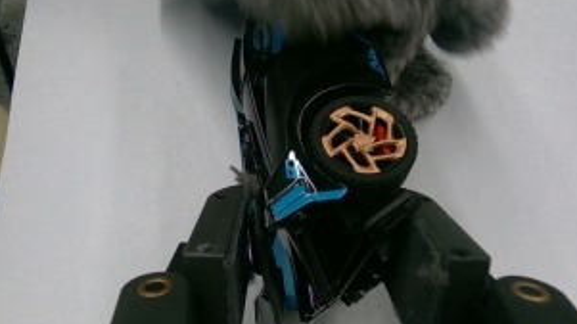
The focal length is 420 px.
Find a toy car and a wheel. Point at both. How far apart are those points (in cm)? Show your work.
Toy car: pixel (328, 140), depth ≈ 8.0 cm
Wheel: pixel (359, 138), depth ≈ 8.0 cm
Offset in the image plane ≈ 0.6 cm
Depth offset = 8.0 - 8.0 = 0.0 cm
Straight-line distance = √(offset in the image plane² + depth offset²) = √(0.6² + 0.0²) = 0.6 cm
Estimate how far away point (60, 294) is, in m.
0.130
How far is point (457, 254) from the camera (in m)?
0.070
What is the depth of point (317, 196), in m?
0.079
